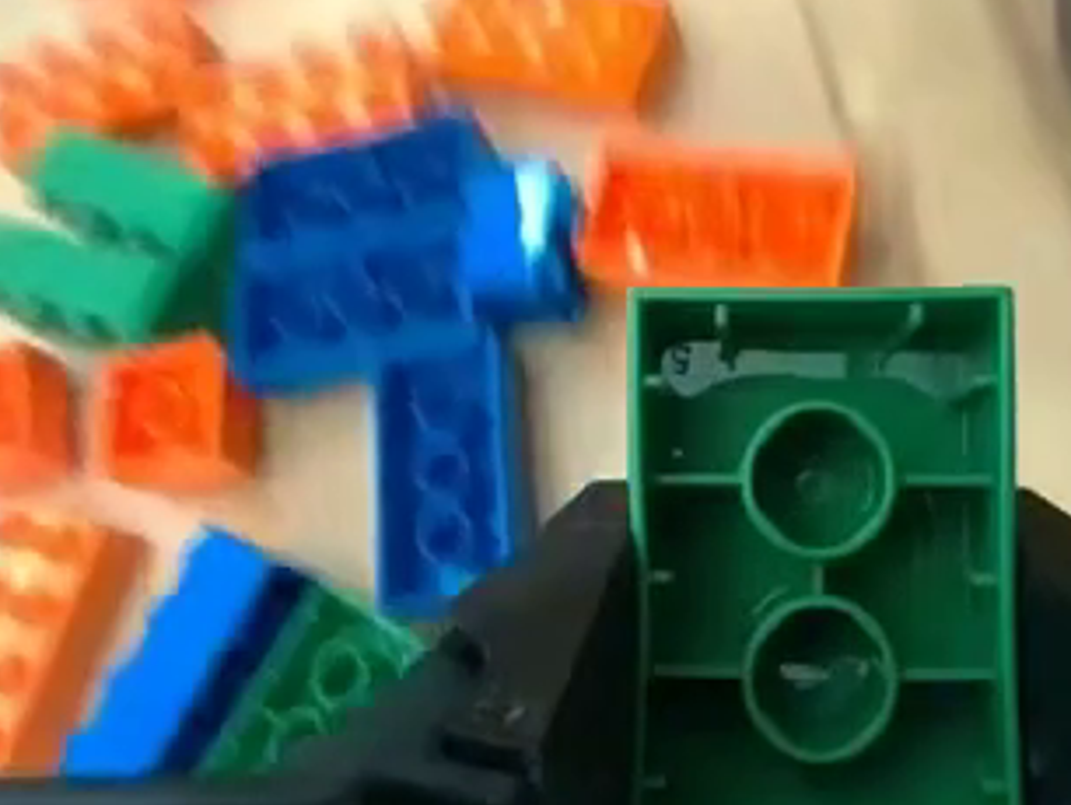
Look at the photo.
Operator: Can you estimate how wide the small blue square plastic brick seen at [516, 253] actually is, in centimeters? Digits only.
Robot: 2.6
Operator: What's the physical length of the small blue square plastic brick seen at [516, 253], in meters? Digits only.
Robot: 0.038
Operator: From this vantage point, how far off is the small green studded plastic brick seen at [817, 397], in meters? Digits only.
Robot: 0.099
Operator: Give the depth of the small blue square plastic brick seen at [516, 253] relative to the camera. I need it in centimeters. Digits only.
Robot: 26.9
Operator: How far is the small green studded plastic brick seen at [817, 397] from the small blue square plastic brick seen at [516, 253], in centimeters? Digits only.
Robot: 18.1
